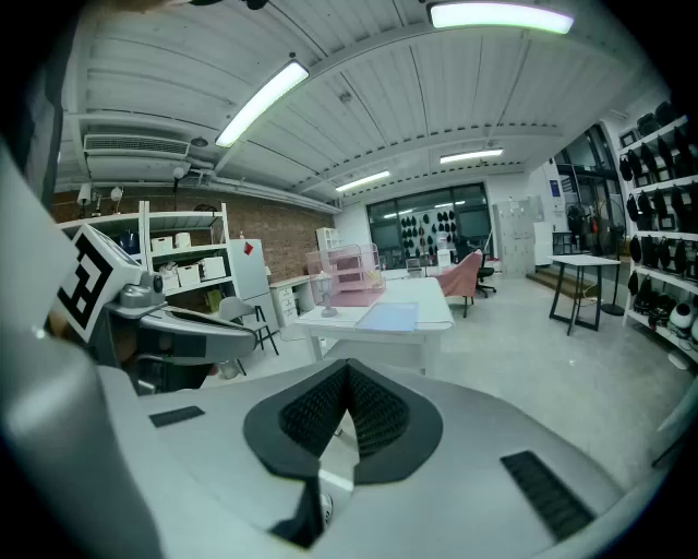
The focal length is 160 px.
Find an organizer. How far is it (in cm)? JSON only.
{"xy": [349, 274], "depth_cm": 74.4}
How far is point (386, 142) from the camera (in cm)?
236.2
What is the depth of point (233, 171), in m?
2.337
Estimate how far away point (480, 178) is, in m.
3.226
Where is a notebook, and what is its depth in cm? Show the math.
Position in the image: (389, 316)
Edges: (364, 317), (417, 317)
Apparent size = 417 - 364 = 53 px
True size ≈ 18.3 cm
Distance = focal length × true size / apparent size = 160 × 18.3 / 53 = 55.2 cm
